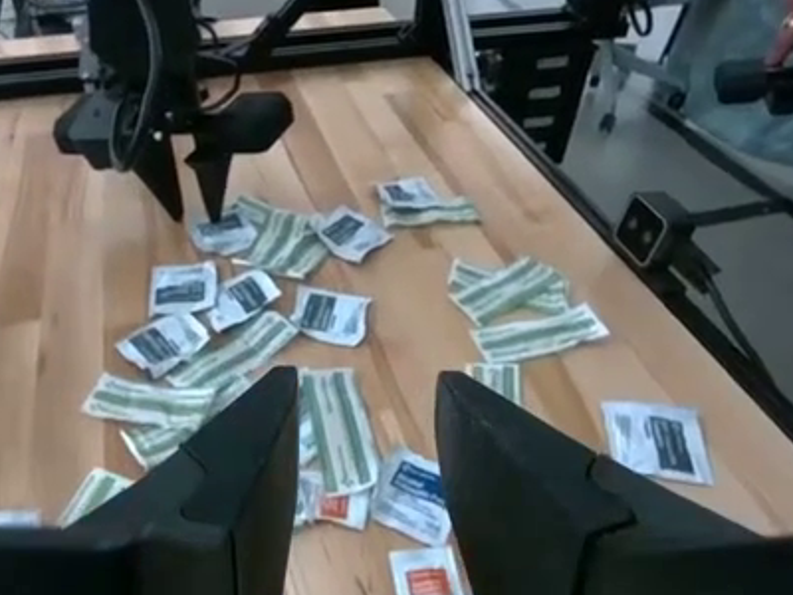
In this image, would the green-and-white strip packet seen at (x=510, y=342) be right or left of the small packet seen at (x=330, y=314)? right
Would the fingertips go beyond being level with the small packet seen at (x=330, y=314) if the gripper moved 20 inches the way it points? yes
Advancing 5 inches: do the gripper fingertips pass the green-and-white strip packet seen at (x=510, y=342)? no
